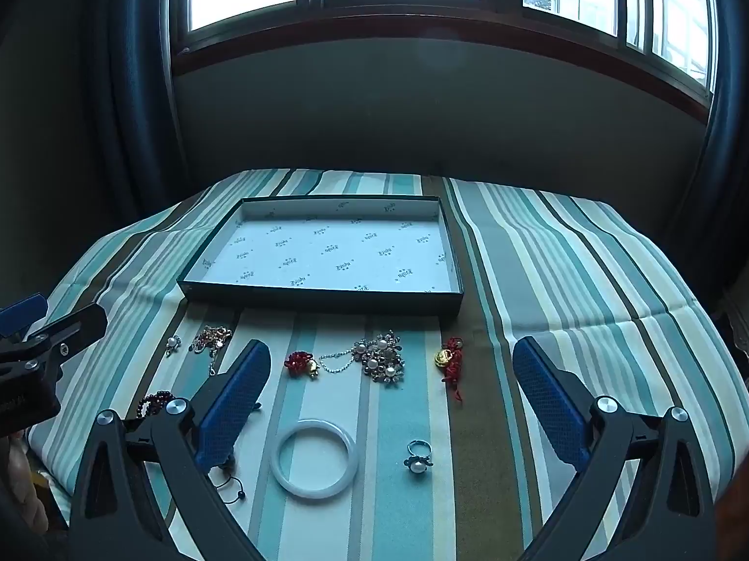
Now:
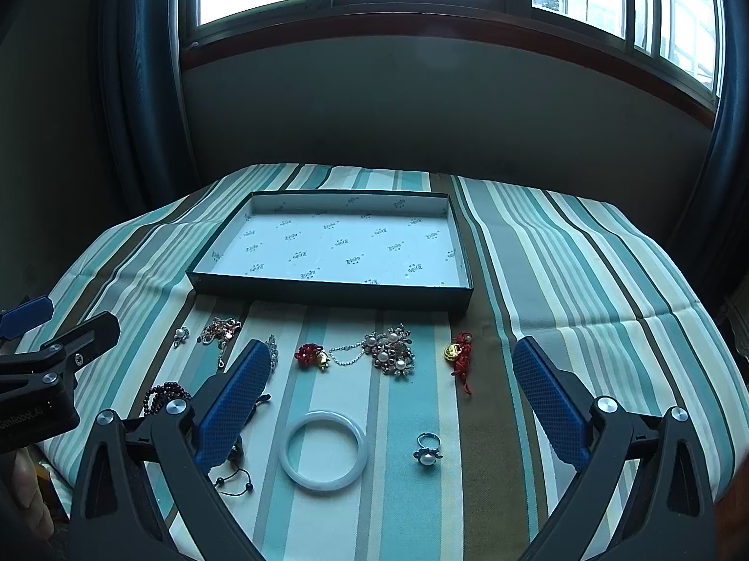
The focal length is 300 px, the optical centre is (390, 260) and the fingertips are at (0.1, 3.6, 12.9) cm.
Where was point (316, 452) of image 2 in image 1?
[306, 460]
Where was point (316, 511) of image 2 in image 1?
[308, 519]
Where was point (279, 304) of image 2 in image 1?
[269, 312]
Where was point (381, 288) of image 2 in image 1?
[371, 294]
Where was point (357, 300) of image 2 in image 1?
[347, 306]
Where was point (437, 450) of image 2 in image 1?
[428, 458]
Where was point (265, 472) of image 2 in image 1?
[257, 481]
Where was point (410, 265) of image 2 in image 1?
[401, 270]
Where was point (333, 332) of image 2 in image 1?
[323, 339]
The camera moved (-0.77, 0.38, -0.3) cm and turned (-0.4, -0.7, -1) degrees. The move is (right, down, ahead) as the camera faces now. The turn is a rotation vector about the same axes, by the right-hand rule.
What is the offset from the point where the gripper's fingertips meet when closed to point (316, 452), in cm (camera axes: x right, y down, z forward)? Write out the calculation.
Same point in image 1: (306, 460)
Lens distortion: too large to triangulate
Depth ≈ 19.5 cm
Right of the camera ≈ -5.9 cm
Down from the camera ≈ 15.1 cm
Offset = (right, down, depth) - fingertips = (-5.9, 15.1, 19.5) - (0.1, 3.6, 12.9) = (-6.0, 11.5, 6.6) cm
If I closed now, would that point be between the fingertips? no
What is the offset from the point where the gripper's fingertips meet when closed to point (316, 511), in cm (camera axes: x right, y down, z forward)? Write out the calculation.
Same point in image 1: (308, 519)
Lens distortion: too large to triangulate
Depth ≈ 15.5 cm
Right of the camera ≈ -5.4 cm
Down from the camera ≈ 18.2 cm
Offset = (right, down, depth) - fingertips = (-5.4, 18.2, 15.5) - (0.1, 3.6, 12.9) = (-5.5, 14.6, 2.6) cm
If I closed now, would that point be between the fingertips? no
